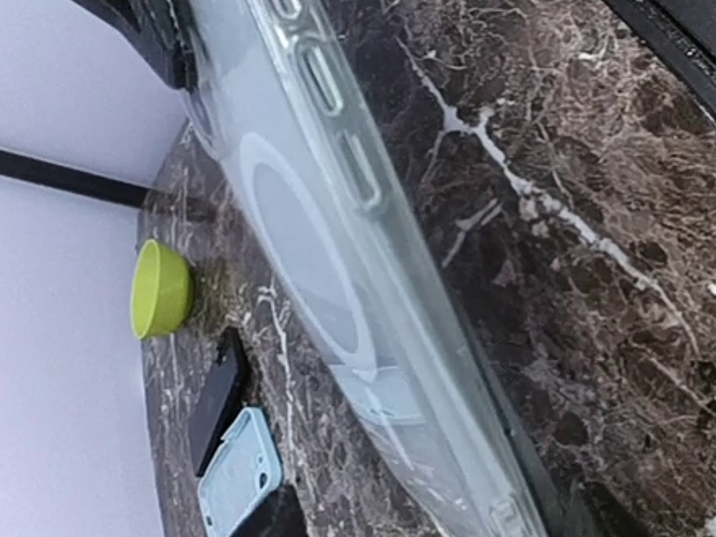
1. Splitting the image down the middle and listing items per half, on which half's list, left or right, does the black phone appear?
left
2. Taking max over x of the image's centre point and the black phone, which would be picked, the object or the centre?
the centre
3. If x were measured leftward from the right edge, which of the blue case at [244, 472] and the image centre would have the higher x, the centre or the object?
the object
